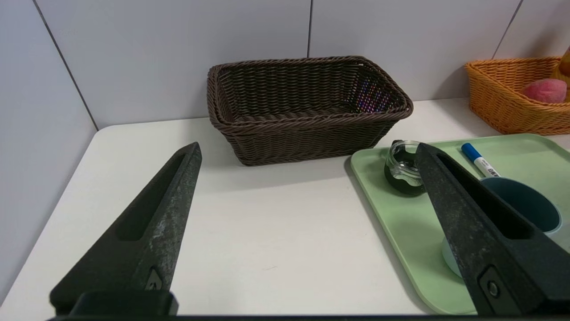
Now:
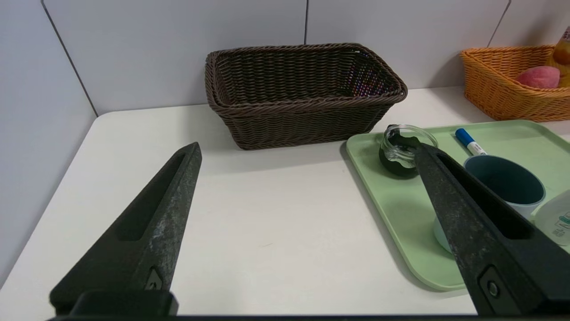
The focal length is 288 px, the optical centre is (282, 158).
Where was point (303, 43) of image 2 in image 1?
[306, 56]
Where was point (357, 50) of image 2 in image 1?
[360, 63]
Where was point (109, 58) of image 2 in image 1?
[110, 72]
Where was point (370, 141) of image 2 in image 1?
[375, 157]
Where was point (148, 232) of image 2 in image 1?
on the gripper
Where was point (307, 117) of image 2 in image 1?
[310, 133]
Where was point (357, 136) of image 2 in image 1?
[361, 151]
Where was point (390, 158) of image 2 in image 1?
[395, 175]
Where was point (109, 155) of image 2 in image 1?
[109, 172]
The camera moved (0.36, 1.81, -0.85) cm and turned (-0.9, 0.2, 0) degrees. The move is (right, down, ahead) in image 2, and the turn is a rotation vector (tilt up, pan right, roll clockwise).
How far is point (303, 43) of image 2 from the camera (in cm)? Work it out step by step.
Match in image 1: (306, 56)
Lens distortion: small
With the camera's turn undone = (306, 56) rotated by (0.9, -0.2, 0) degrees = (305, 51)
Parallax in y = 51 - 43 = 8 px, too small to triangulate
Depth by eye ~ 53.0 cm
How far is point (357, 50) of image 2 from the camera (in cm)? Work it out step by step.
Match in image 1: (360, 63)
Lens distortion: small
With the camera's turn undone = (360, 63) rotated by (0.9, -0.2, 0) degrees = (359, 58)
Parallax in y = 58 - 50 = 8 px, too small to triangulate
Depth by eye ~ 53.6 cm
